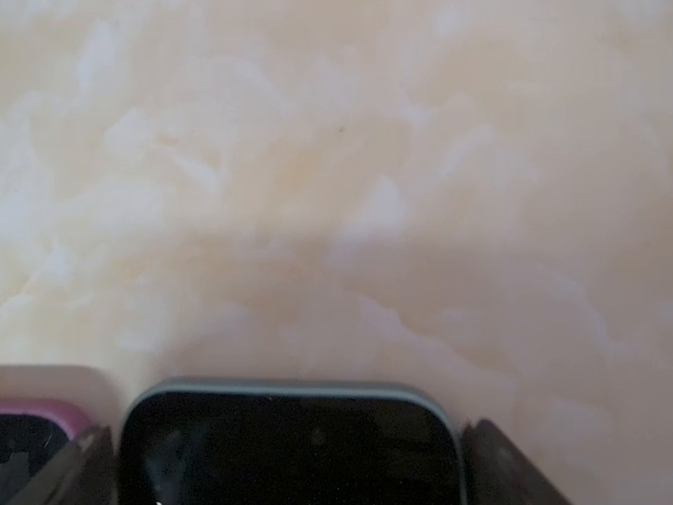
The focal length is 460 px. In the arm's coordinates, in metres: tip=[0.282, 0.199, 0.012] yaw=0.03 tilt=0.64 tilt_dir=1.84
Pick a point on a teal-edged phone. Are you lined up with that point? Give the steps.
Teal-edged phone: pixel (288, 503)
Going straight down, the gripper lands at: (277, 452)
Gap right in the image ≈ 0.002 m
Gap up in the image ≈ -0.009 m
Image right, in the arm's axes = (cos(yaw), sin(yaw)) = (cos(0.03), sin(0.03)) = (1.000, 0.030)
Image up, in the arm's axes = (-sin(yaw), cos(yaw)) = (-0.030, 1.000)
Move = gap right · image right + gap up · image up = 0.002 · (1.000, 0.030) + (-0.009) · (-0.030, 1.000) = (0.002, -0.009) m
New position = tip + move = (0.282, 0.199) + (0.002, -0.009) = (0.284, 0.190) m
Length of the move = √(0.002² + (-0.009)²) = 0.009 m
Lined up (within 0.02 m)? 0.009 < 0.02, so yes
